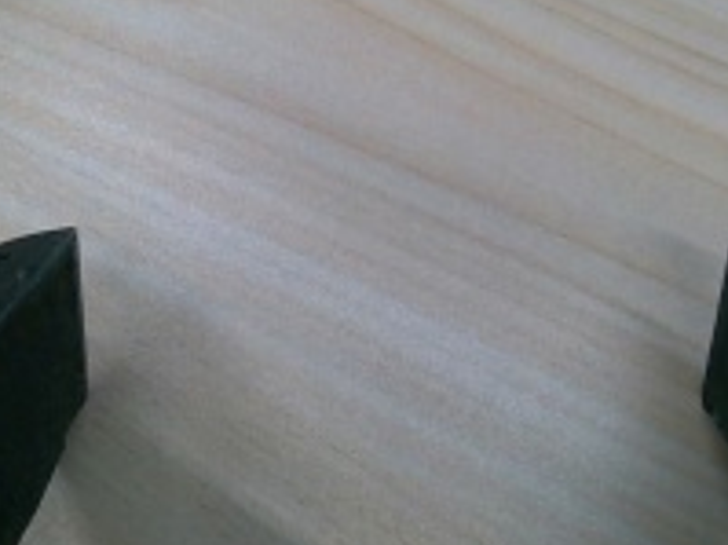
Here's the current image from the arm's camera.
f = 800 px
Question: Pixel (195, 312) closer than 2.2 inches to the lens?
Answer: no

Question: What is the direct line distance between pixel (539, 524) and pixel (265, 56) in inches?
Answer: 3.1 inches

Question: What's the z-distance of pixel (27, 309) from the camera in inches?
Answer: 2.9 inches

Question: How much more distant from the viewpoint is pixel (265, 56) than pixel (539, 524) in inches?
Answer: 1.1 inches

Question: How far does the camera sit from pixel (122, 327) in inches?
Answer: 4.2 inches

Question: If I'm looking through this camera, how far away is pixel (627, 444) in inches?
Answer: 4.1 inches

